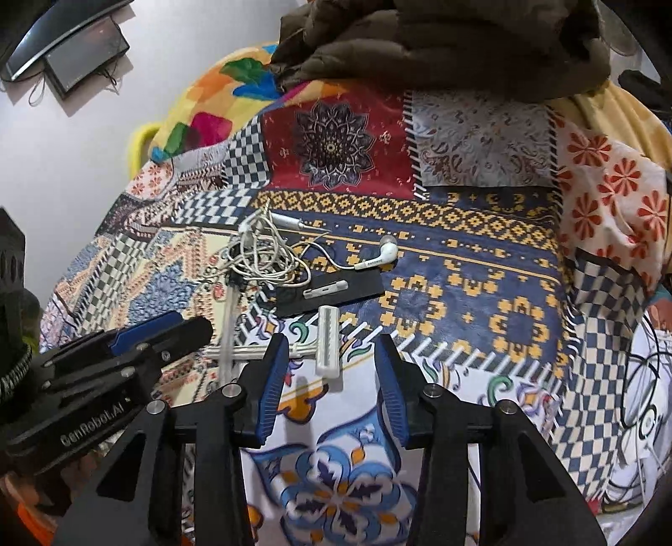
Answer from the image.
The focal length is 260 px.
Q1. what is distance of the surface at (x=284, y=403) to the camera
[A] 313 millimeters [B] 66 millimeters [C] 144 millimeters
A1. [C] 144 millimeters

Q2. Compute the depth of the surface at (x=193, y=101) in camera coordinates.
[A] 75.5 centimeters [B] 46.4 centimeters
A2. [B] 46.4 centimeters

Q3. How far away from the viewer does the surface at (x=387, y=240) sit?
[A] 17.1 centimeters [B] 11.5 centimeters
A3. [A] 17.1 centimeters

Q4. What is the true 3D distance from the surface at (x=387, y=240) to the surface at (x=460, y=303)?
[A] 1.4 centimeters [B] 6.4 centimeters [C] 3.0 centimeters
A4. [B] 6.4 centimeters

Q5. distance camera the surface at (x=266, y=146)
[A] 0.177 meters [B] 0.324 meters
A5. [B] 0.324 meters

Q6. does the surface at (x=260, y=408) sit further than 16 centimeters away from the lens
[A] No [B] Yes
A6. [A] No

